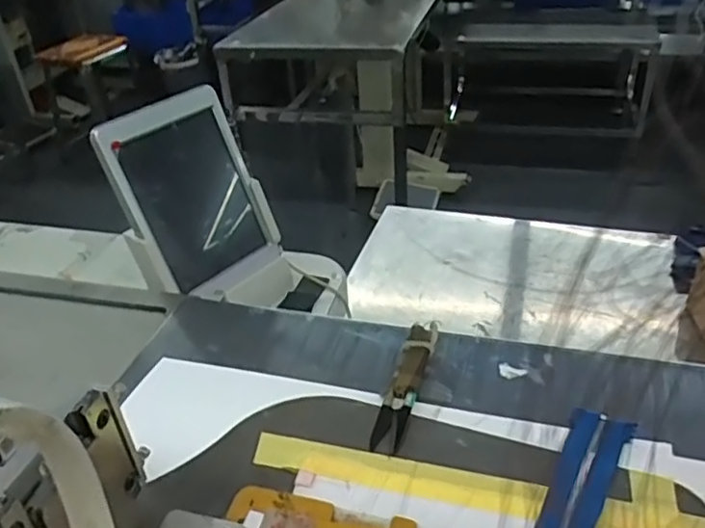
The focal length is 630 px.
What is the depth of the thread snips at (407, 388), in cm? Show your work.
Edges: (420, 324), (372, 452)
Real size ≈ 9.7 cm
Size in the image = sqrt((420 - 372)^2 + (452 - 324)^2) = 137 px
Depth = focal length * real size / size in the image = 630 * 9.7 / 137 = 44.6 cm
